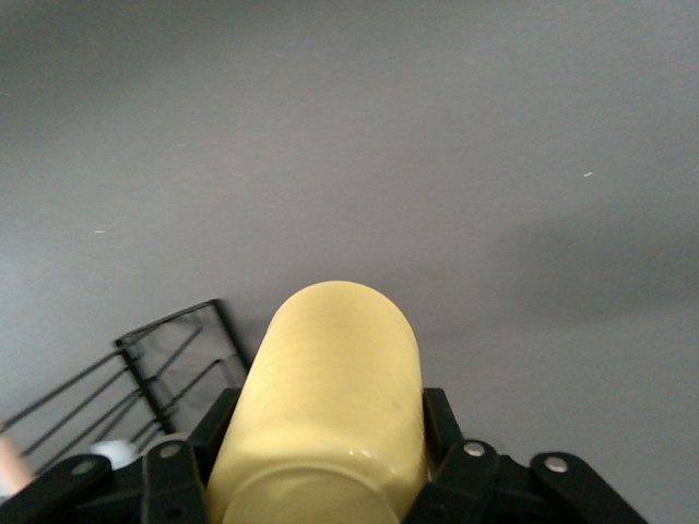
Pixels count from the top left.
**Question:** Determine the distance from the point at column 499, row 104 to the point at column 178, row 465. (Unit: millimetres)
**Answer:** 297 mm

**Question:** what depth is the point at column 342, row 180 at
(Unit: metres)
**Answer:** 0.344 m

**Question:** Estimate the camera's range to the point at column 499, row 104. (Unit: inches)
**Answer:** 11.9 in

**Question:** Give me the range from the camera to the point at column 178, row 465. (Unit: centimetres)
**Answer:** 10.6 cm

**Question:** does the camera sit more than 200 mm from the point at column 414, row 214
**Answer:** yes

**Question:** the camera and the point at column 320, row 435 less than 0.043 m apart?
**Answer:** no

